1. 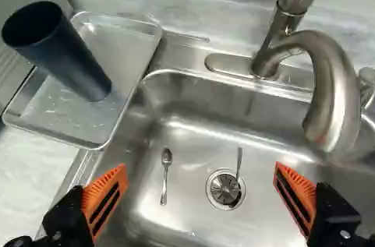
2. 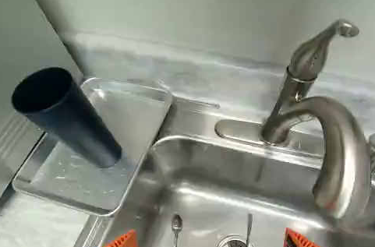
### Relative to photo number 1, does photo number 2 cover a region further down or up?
up

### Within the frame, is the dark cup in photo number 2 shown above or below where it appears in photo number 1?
below

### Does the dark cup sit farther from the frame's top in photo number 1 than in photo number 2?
no

